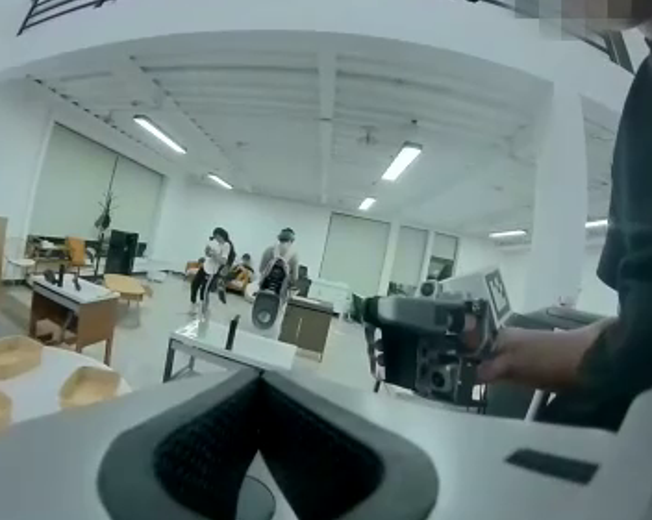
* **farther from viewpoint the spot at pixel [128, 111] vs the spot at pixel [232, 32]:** The spot at pixel [128, 111].
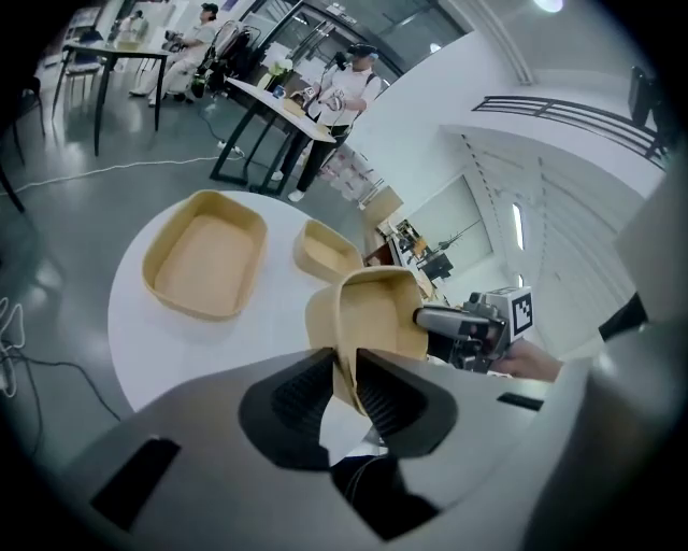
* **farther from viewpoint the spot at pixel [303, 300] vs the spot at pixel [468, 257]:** The spot at pixel [468, 257].
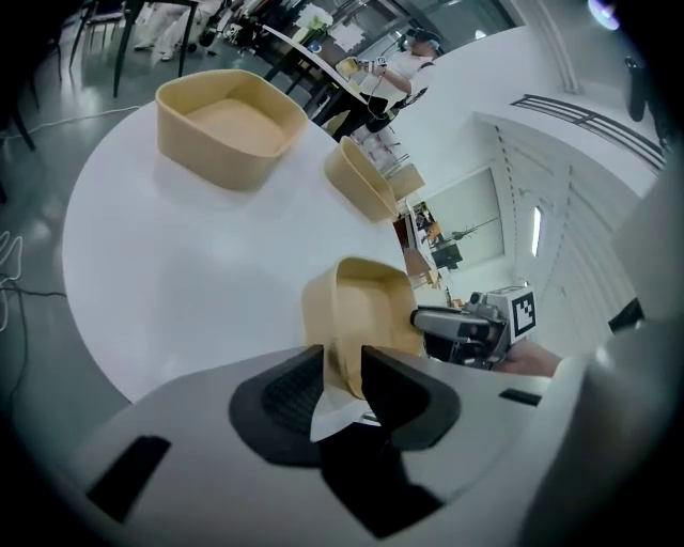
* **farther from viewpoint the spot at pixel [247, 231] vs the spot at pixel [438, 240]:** The spot at pixel [438, 240].
